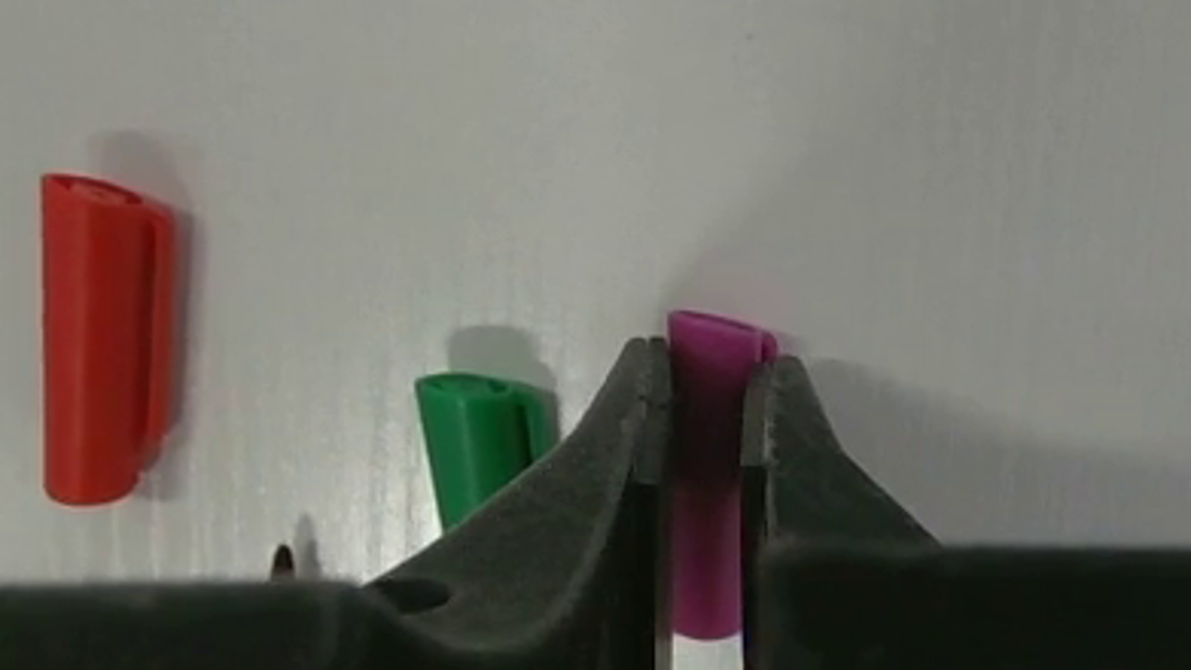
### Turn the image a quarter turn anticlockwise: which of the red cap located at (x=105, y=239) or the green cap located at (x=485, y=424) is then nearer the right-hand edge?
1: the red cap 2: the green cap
2

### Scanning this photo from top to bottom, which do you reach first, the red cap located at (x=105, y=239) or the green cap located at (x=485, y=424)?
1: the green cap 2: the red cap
2

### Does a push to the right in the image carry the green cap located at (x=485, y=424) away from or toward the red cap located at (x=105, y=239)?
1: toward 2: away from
2

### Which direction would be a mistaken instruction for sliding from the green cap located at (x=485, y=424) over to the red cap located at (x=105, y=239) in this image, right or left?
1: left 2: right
2

